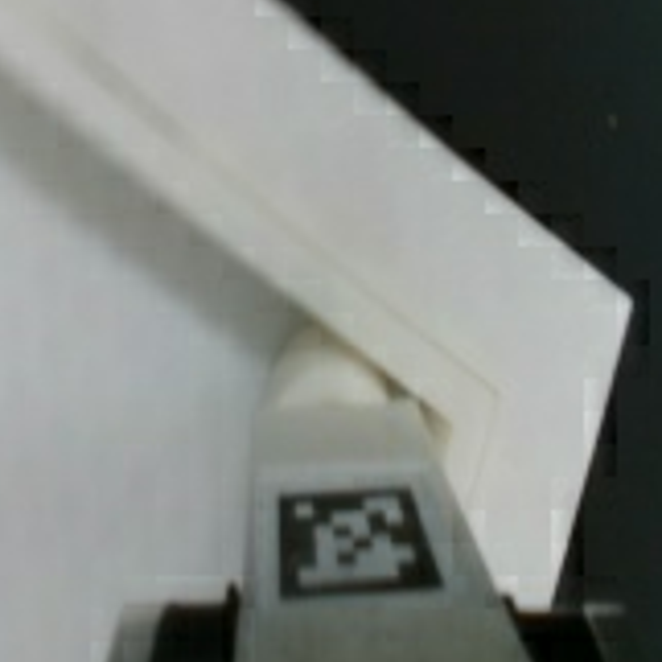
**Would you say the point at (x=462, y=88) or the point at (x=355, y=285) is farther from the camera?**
point at (x=462, y=88)

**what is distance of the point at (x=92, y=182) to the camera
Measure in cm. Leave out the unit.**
14.7

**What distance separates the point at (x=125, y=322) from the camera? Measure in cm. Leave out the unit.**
15.1

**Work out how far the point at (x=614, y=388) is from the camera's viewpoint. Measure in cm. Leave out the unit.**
16.0

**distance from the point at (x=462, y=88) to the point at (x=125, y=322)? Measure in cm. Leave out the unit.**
8.4

